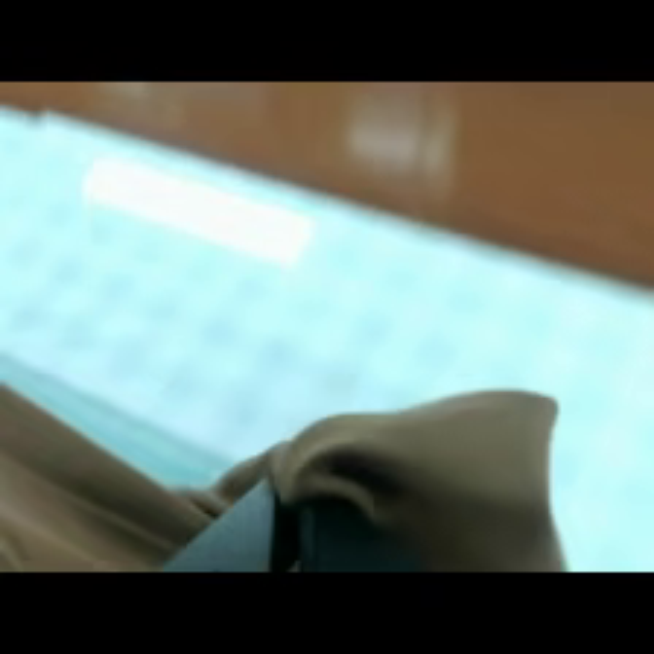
In this image, which is closer: the surface at (398, 305) or the surface at (652, 445)? the surface at (652, 445)
If I'm looking through this camera, how far away is the surface at (54, 132)? Report lengths in mm. 953 millimetres
Is the surface at (366, 293) less than 2000 millimetres away from where the picture was taken? yes
Please tell me the depth of the surface at (416, 173) as seen from the camera. Report lengths in mm. 822 millimetres
Check: the surface at (491, 275) nearer than 1000 millimetres to camera? yes
